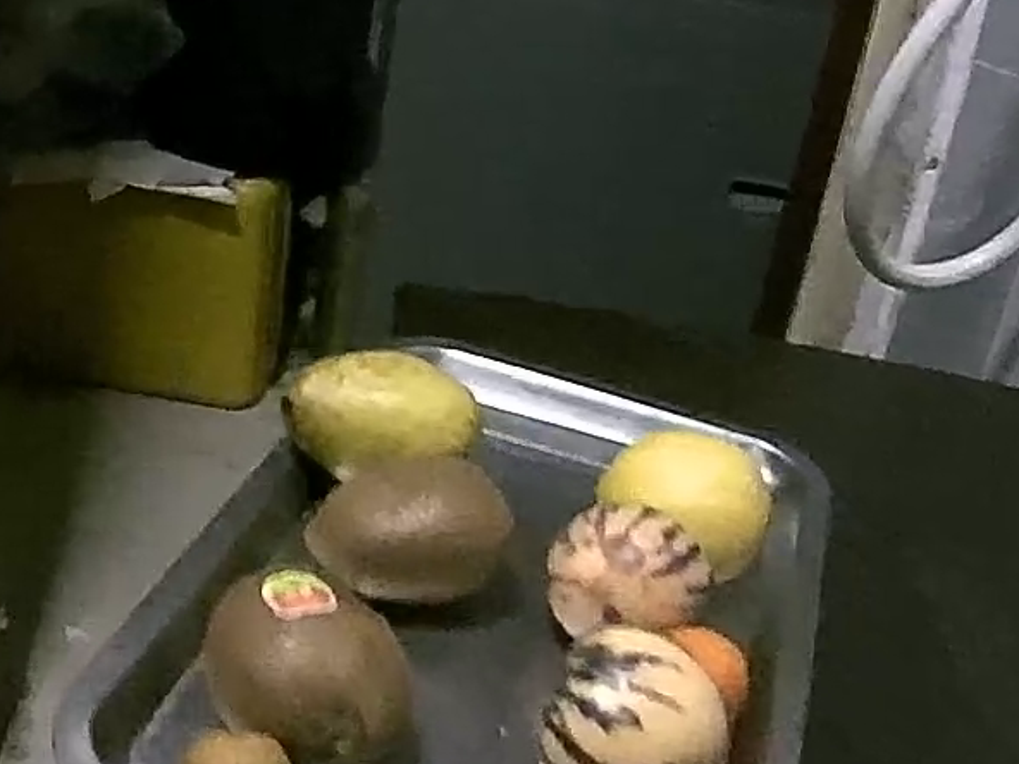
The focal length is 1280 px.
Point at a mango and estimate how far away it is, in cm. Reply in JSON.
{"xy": [381, 410], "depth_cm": 44.3}
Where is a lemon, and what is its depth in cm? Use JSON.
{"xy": [687, 499], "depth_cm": 43.3}
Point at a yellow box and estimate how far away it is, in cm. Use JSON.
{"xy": [145, 284], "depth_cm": 180.3}
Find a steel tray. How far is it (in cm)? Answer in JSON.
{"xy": [799, 620], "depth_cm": 43.6}
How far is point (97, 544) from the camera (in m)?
1.628
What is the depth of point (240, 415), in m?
1.928
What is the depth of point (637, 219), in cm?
128.7
